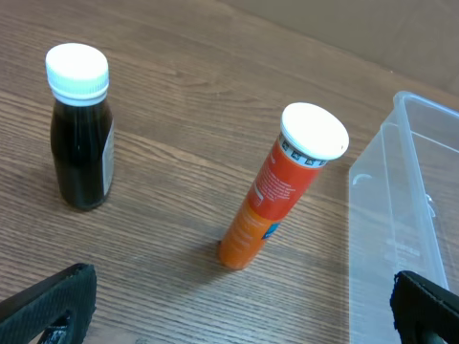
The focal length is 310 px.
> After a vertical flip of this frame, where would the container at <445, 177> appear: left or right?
right
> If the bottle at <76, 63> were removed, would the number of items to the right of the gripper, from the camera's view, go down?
no
